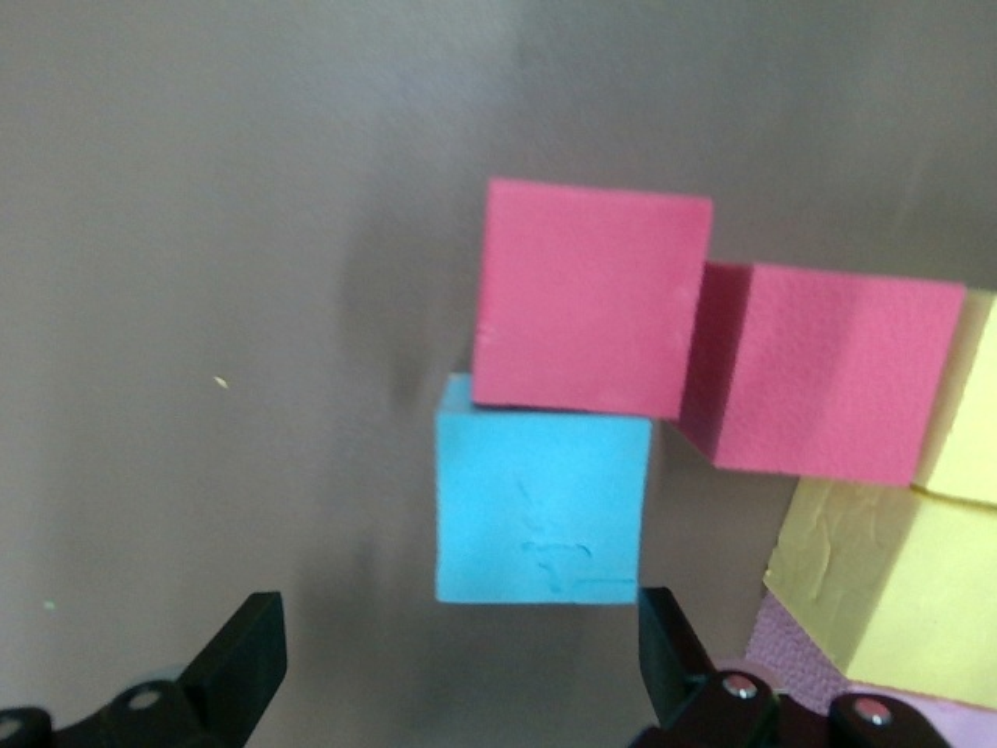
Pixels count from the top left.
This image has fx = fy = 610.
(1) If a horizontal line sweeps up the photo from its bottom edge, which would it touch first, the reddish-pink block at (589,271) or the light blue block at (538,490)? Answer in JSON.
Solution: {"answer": "the light blue block"}
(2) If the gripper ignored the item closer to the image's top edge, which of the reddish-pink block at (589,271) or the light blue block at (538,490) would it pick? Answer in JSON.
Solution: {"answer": "the light blue block"}
